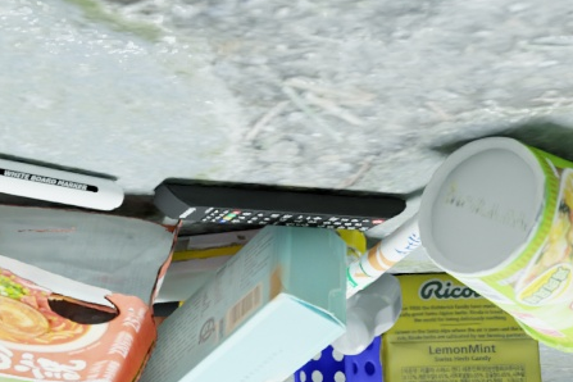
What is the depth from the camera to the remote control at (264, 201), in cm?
67.1
